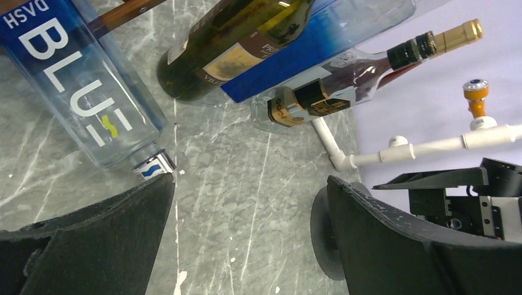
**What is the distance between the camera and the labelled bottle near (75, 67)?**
7.6 inches

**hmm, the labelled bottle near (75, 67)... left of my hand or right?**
Left

